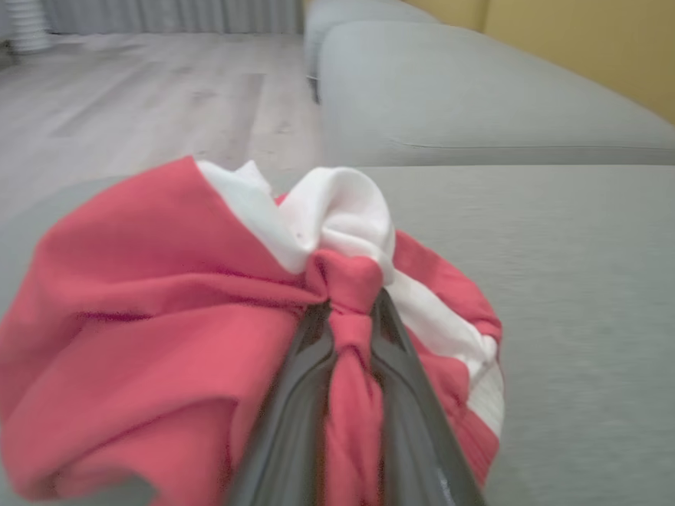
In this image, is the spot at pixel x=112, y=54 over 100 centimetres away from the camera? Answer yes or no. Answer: Yes.
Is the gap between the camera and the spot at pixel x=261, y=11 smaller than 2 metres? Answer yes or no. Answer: No.
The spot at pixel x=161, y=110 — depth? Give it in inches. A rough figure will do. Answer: Roughly 64 inches.
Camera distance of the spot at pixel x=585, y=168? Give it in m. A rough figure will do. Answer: Roughly 0.36 metres.
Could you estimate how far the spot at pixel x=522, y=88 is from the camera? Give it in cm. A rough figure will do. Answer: Roughly 64 centimetres.
